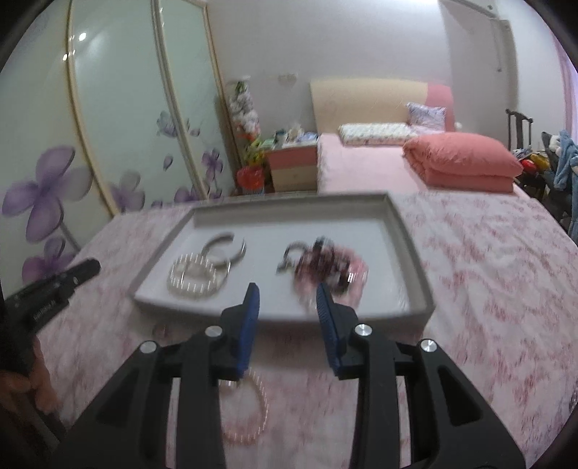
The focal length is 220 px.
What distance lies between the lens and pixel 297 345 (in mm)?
180

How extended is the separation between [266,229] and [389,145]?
64.40 inches

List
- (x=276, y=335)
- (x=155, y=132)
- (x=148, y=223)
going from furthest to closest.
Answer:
(x=155, y=132), (x=148, y=223), (x=276, y=335)

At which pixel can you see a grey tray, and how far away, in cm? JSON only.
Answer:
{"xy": [289, 202], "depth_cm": 34.1}

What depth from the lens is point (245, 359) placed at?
71mm

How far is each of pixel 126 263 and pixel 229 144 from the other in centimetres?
207.5

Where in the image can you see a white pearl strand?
(195, 278)

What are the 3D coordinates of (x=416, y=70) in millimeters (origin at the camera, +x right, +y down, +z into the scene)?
(1266, -1635, 1450)

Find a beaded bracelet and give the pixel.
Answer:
[249,408]

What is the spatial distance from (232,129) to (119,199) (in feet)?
4.986

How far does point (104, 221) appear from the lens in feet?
2.471

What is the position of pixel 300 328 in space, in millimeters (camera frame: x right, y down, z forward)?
(10, 77, 174)

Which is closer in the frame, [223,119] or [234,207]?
[234,207]

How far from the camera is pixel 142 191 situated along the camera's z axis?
1.054 m

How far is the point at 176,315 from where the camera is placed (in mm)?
202

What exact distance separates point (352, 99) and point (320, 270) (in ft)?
6.827

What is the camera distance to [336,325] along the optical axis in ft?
0.266

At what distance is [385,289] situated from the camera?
0.210m

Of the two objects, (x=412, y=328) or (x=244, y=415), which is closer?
(x=244, y=415)

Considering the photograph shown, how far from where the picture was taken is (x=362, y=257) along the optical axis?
0.835ft
